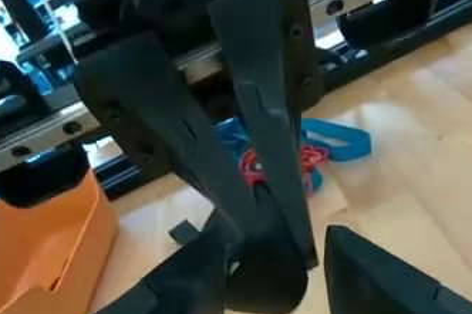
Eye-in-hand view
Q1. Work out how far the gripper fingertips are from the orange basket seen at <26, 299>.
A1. It's 31.8 centimeters.

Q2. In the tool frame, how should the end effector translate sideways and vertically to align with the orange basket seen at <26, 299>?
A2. You'd move 17.7 centimeters left and 16.9 centimeters down.

